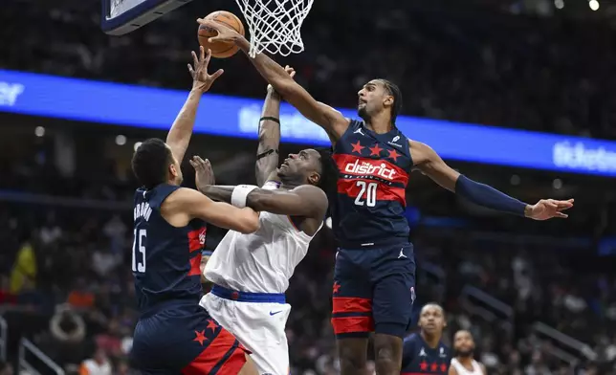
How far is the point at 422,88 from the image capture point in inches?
832

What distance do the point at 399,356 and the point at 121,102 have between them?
10.9m

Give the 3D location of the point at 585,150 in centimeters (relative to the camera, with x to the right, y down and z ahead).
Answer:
(554, -73, 2005)

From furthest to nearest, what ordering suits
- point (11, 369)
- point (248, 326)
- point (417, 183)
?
point (417, 183)
point (11, 369)
point (248, 326)

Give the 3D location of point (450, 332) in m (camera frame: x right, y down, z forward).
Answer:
(2.47, 2.52, 17.47)

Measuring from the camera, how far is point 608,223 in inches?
1051

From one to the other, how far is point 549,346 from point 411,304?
13.4m

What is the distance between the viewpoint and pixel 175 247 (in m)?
5.21

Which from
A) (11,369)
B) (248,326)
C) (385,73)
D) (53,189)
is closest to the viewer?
(248,326)

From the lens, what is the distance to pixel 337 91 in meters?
19.4

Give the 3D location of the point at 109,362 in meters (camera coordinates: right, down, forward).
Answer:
(-2.59, 2.28, 13.12)

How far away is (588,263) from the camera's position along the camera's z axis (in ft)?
85.3

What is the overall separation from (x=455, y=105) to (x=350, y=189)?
15056mm

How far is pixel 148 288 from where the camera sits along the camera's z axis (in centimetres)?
526

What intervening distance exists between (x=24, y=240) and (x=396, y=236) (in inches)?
443

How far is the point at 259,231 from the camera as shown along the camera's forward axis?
6.34 meters

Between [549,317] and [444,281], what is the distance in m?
2.20

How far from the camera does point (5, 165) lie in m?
23.9

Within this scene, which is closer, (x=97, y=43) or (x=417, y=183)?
(x=97, y=43)

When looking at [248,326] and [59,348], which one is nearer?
[248,326]

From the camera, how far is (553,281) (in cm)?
2297

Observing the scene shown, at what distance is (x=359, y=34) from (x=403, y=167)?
1685cm

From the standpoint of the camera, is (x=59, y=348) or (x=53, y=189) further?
(x=53, y=189)
